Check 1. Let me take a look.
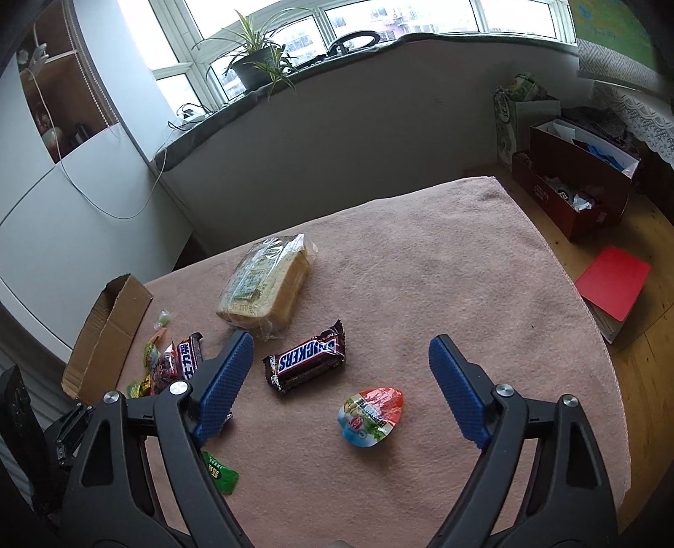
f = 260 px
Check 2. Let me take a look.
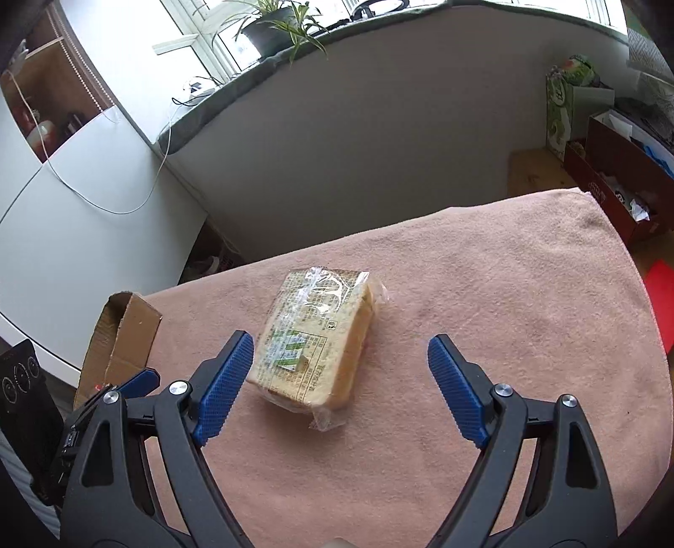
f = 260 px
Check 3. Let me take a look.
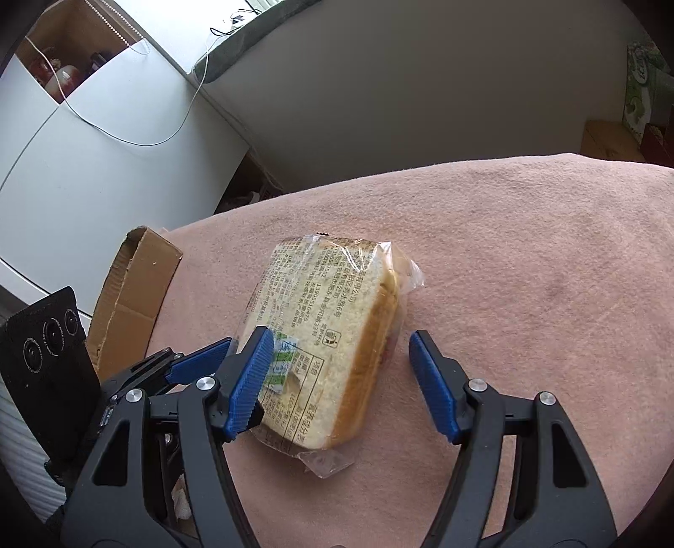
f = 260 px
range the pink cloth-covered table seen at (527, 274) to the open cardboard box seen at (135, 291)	368 mm
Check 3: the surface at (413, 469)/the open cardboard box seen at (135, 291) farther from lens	the open cardboard box seen at (135, 291)
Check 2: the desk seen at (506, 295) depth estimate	168 mm
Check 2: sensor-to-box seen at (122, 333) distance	264 mm
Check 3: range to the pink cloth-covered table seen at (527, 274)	110 mm
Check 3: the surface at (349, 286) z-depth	112 mm
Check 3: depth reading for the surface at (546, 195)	119 mm
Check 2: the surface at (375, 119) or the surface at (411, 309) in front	the surface at (411, 309)
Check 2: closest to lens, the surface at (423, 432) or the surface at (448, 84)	the surface at (423, 432)
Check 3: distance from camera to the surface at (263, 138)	685 mm
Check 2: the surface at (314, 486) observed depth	140 mm
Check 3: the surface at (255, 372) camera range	92 mm
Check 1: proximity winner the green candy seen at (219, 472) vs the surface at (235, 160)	the green candy seen at (219, 472)
